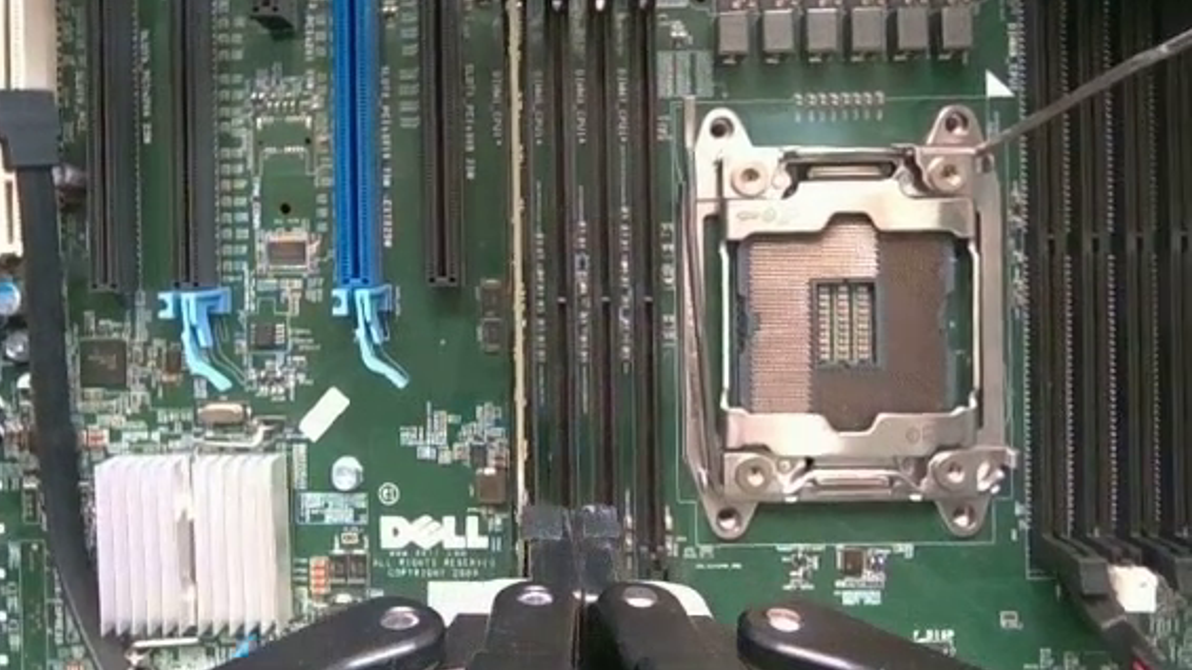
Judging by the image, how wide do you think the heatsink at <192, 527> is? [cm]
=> 4.5 centimetres
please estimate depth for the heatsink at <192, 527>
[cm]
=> 19.7 centimetres
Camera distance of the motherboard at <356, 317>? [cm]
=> 20.3 centimetres
